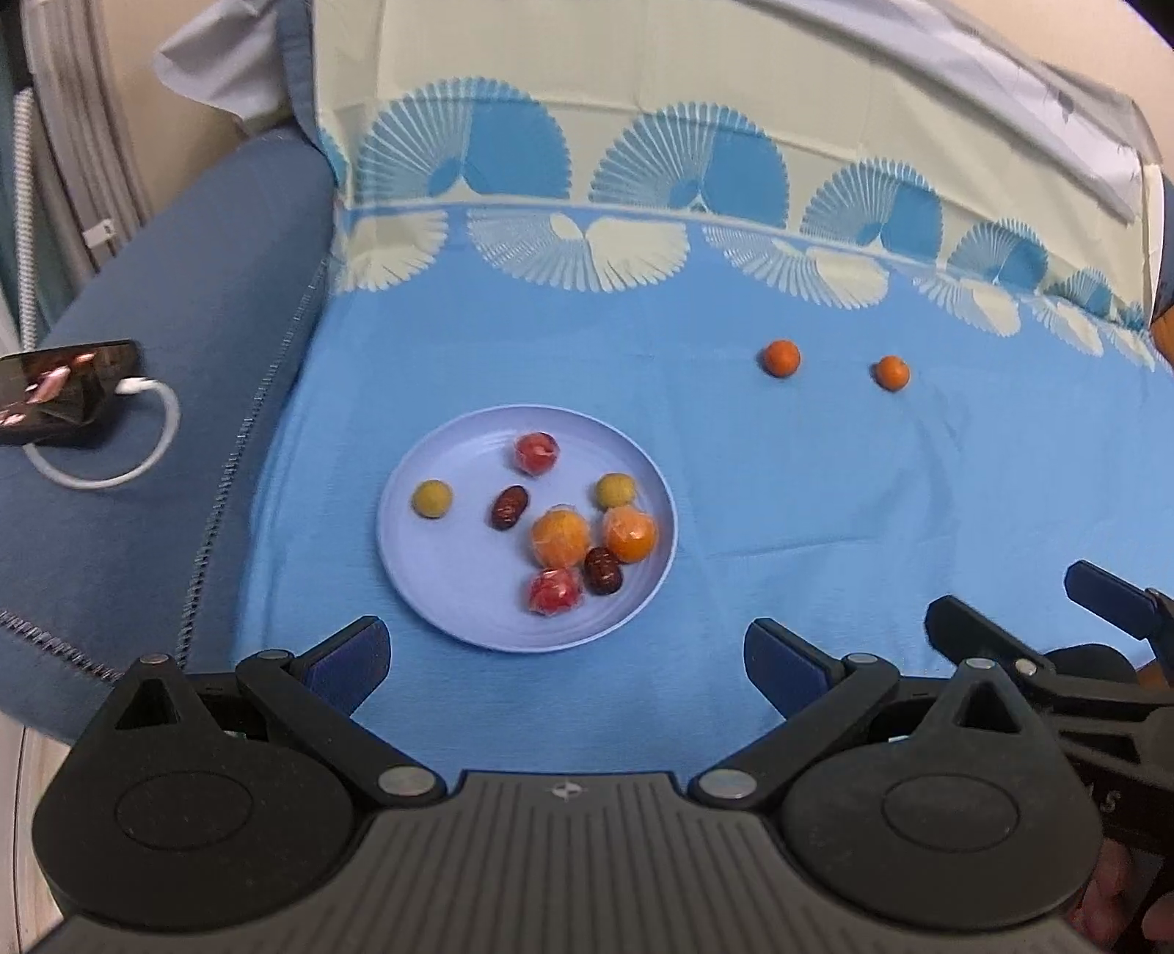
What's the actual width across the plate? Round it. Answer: About 8 inches.
